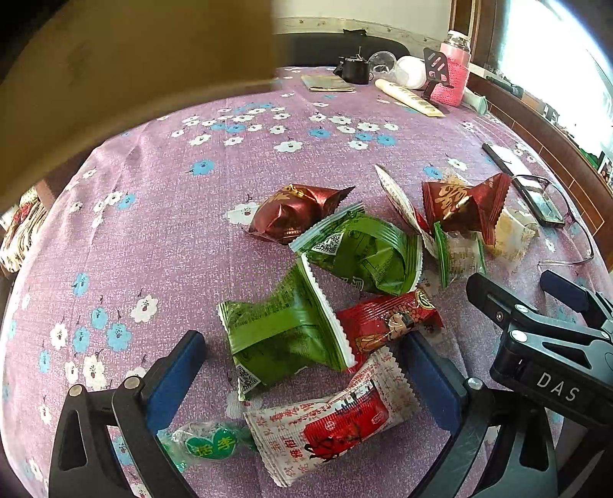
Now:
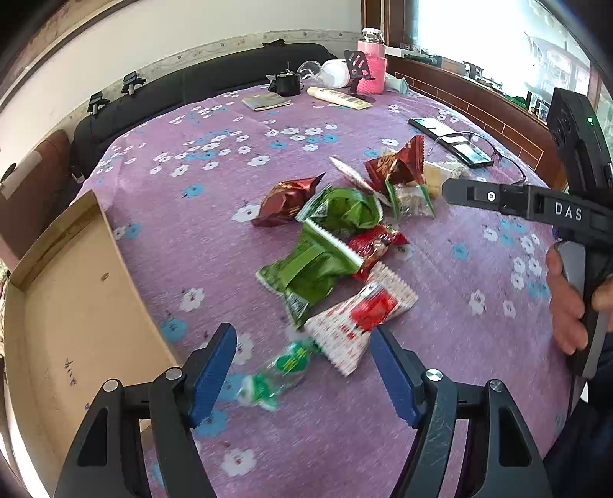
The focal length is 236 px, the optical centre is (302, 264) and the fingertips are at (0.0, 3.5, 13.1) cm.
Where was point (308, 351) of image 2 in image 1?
[237, 442]
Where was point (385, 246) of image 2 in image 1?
[406, 327]
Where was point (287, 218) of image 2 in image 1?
[278, 241]
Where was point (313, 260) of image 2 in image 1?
[280, 333]
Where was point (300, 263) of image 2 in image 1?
[261, 330]
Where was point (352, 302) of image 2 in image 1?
[314, 413]
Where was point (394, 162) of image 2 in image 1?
[464, 198]
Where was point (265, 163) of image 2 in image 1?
[294, 151]
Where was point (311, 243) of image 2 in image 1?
[291, 301]
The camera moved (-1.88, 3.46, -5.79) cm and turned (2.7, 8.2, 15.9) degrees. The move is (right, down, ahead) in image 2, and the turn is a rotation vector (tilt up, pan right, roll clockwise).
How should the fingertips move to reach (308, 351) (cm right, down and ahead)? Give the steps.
In image 1: (237, 442)
Lens distortion: too large to triangulate
Depth by eye ~ 12.3 cm
Right of the camera ~ 0.3 cm
Down from the camera ~ 4.8 cm
Offset = (right, down, depth) - fingertips = (0.3, 4.8, 12.3) - (0.0, 3.5, 13.1) = (0.3, 1.3, -0.8) cm
Between the fingers? maybe
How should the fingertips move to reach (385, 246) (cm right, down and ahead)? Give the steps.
In image 1: (406, 327)
Lens distortion: small
Corrected for the turn = (406, 327) rotated by (-2.7, -8.2, -15.9) degrees = (383, 310)
Parallax in y = 310 - 246 = 64 px
Pixels from centre = 310 - 264 = 46 px
Depth = (focal length * move down - pixels from centre * move ahead) / parallax = (236 * 3.46 - 46 * (-5.79)) / 64 = (816.56 - (-266.34)) / 64 = 1082.9 / 64 = 16.9 cm
Right of the camera ~ 6.2 cm
Down from the camera ~ -1.3 cm
Offset = (right, down, depth) - fingertips = (6.2, -1.3, 16.9) - (0.0, 3.5, 13.1) = (6.2, -4.8, 3.8) cm
Between the fingers? no
